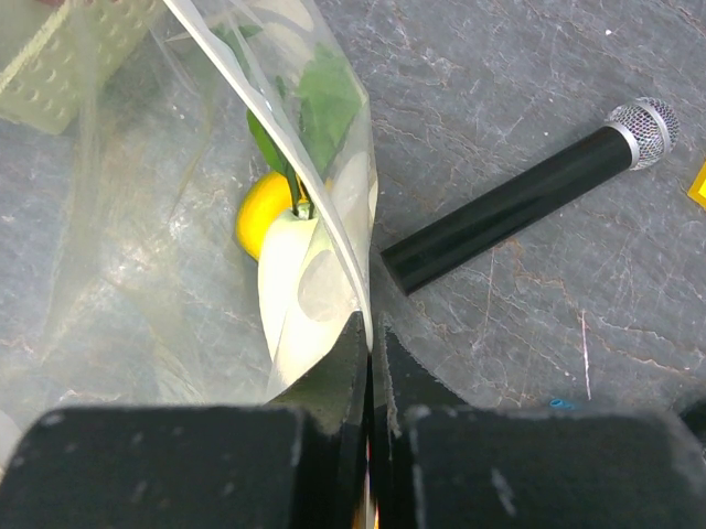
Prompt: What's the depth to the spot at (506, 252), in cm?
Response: The distance between the lens and the spot at (506, 252) is 35.2 cm.

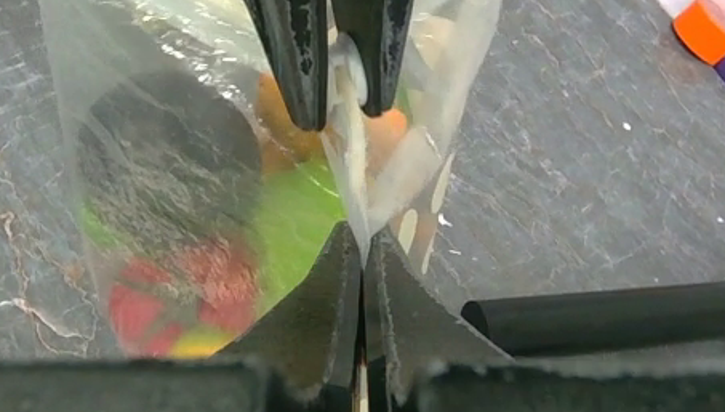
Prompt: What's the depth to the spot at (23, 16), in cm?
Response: The distance between the lens and the spot at (23, 16) is 42.1 cm.

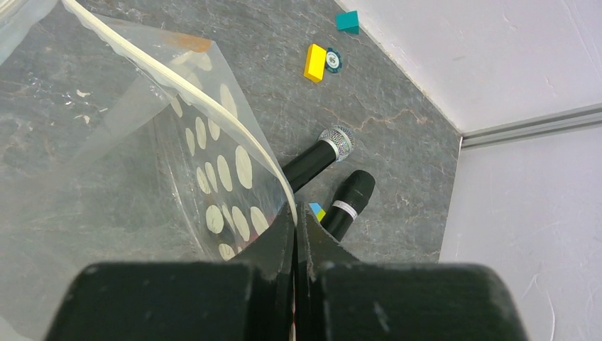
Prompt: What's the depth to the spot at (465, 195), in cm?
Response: The distance between the lens and the spot at (465, 195) is 63.6 cm.

